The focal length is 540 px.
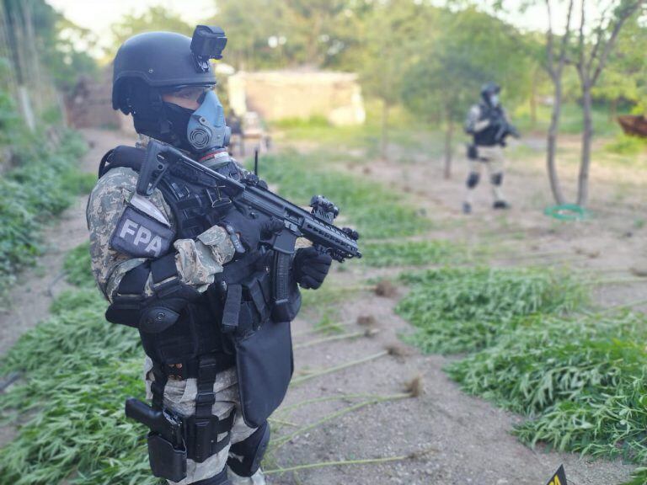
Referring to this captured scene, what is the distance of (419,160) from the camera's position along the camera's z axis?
15625 millimetres

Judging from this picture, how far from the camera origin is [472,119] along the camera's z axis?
9.10 m

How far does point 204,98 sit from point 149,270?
780 millimetres

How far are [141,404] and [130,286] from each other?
0.65 m

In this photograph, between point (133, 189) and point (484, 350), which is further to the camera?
point (484, 350)

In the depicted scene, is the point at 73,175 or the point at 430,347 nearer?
the point at 430,347

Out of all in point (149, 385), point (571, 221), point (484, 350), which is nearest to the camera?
point (149, 385)

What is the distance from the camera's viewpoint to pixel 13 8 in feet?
53.5

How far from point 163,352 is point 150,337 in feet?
0.27

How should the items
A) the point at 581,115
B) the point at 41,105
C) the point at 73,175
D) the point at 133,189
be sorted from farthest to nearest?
the point at 581,115, the point at 41,105, the point at 73,175, the point at 133,189

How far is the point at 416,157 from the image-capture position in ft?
53.2

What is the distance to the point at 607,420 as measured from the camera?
309 cm

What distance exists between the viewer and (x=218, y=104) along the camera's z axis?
7.41ft

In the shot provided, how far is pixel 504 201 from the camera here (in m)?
9.44

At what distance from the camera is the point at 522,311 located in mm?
4801

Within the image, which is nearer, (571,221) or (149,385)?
(149,385)

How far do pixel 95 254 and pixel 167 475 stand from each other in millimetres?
919

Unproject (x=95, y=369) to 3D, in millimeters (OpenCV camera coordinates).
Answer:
(-1654, 920, 3936)

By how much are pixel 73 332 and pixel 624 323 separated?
4483mm

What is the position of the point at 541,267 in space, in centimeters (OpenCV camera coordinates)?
(245, 28, 609)

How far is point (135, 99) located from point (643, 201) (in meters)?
9.78

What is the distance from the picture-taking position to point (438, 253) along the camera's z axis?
264 inches

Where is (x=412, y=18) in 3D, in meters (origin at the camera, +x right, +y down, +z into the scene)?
(4.66, -11.72, 28.42)
